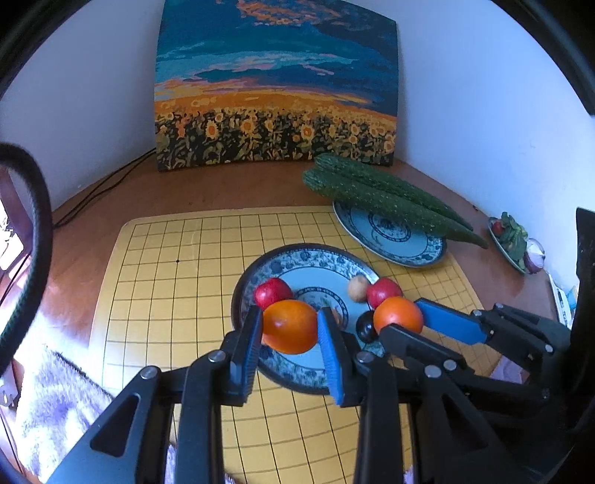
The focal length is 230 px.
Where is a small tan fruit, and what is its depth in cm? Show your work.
Pixel: (358, 287)
Opposite edges: (354, 302), (361, 274)
Size in the image = sqrt((361 - 354)^2 + (302 - 274)^2) = 29 px
Actual size: about 2.6 cm
Distance = focal length * actual size / size in the image = 230 * 2.6 / 29 = 20.6 cm
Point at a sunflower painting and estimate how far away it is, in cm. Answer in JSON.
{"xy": [275, 86], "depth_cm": 32.0}
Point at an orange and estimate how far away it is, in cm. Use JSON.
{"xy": [290, 327], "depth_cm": 12.0}
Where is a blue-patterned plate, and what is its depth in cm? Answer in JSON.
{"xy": [298, 261], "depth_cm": 23.1}
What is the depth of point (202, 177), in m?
0.339
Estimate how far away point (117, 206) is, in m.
0.275
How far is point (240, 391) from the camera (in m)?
0.067
